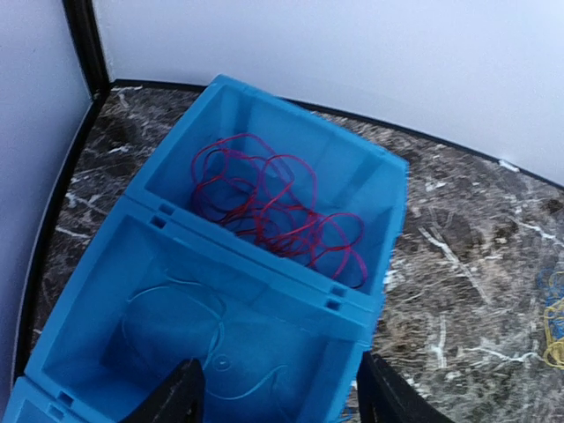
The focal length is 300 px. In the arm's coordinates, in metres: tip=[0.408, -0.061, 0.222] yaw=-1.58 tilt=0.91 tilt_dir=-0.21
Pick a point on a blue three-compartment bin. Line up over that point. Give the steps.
Blue three-compartment bin: pixel (165, 290)
Spot straight below the gripper: (230, 361)
Gap right in the picture: about -0.068 m
Gap up in the picture: about 0.067 m
Picture right, in the arm's axes = (cos(yaw), sin(yaw)) = (cos(-1.58), sin(-1.58)) = (-0.009, -1.000)
Picture up, in the arm's axes = (-sin(yaw), cos(yaw)) = (1.000, -0.009)
Move = gap right * picture right + gap up * picture up = -0.068 * (-0.009, -1.000) + 0.067 * (1.000, -0.009) = (0.068, 0.067) m
Goal = tip + move = (0.408, -0.061) + (0.068, 0.067) = (0.476, 0.006) m
Length of the move = sqrt(0.068^2 + 0.067^2) = 0.095 m
Lined up before the move (within 0.02 m)? 0.095 >= 0.02, so no
